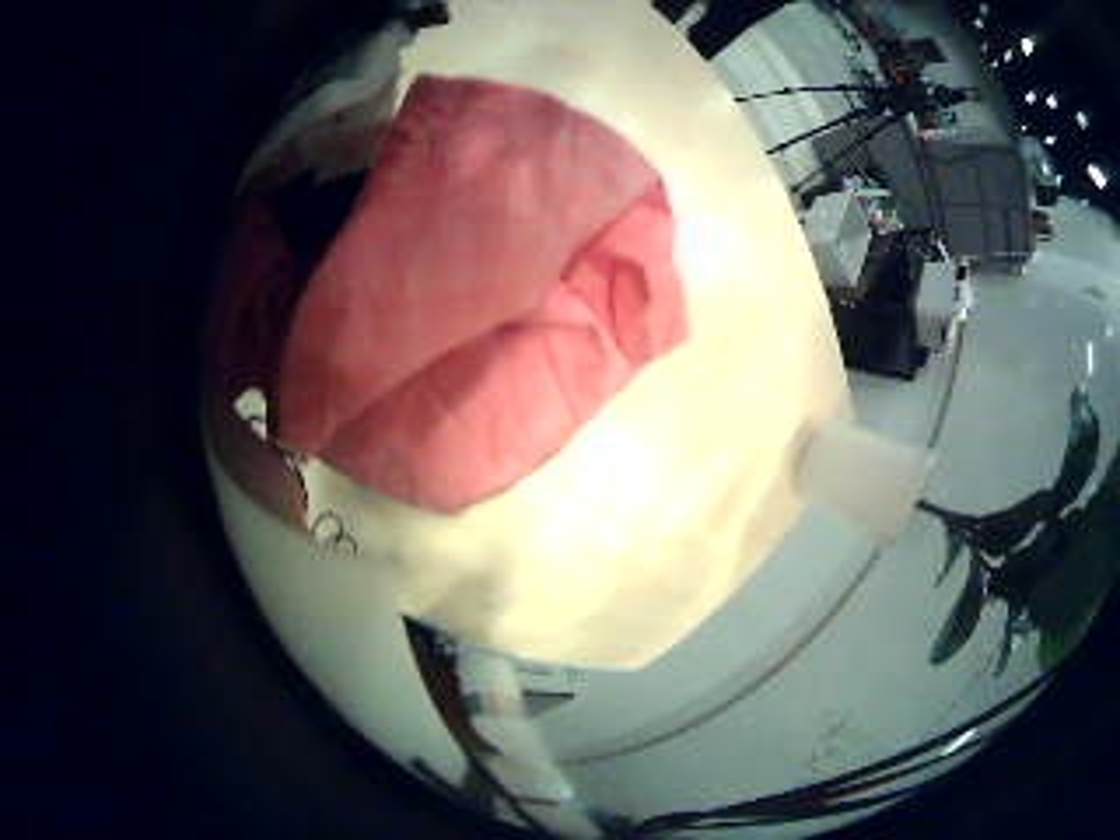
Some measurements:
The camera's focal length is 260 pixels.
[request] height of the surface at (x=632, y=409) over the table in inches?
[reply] About 0.0 inches
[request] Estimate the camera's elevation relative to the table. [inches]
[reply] About 9.0 inches
